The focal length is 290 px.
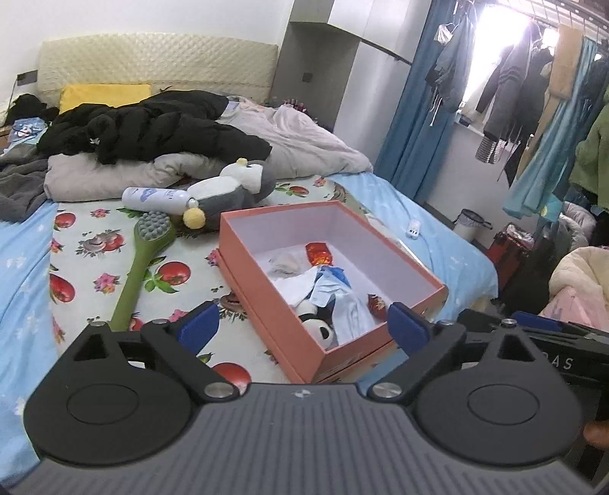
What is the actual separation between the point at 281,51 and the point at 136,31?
1211mm

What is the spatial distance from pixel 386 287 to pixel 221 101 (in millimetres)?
1008

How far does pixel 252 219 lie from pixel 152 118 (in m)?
0.582

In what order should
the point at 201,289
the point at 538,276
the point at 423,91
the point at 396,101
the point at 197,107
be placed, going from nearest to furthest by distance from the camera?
1. the point at 201,289
2. the point at 197,107
3. the point at 538,276
4. the point at 423,91
5. the point at 396,101

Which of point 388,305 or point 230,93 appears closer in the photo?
point 388,305

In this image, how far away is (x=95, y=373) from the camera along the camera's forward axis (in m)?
0.053

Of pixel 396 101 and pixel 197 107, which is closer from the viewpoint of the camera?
pixel 197 107

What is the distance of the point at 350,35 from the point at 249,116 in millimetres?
1294

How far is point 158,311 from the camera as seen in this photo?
0.462 meters

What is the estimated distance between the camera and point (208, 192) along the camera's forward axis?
0.647 meters

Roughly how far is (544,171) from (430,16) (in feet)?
6.565

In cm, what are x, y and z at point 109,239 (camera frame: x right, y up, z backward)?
(-46.1, 0.2, -56.2)

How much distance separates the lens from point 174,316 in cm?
46.3

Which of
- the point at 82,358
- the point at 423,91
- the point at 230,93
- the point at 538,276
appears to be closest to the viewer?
the point at 82,358

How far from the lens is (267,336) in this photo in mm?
453

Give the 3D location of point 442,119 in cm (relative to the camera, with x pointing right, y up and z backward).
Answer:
(124.8, 108.7, -218.7)

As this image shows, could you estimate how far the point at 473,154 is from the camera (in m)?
2.171

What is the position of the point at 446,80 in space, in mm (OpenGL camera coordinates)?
(871, 983, -1389)

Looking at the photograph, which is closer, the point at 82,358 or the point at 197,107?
the point at 82,358

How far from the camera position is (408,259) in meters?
0.563

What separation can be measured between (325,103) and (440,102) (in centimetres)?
98.7

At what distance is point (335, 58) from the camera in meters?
2.043

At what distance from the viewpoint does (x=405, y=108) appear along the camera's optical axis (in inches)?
97.26
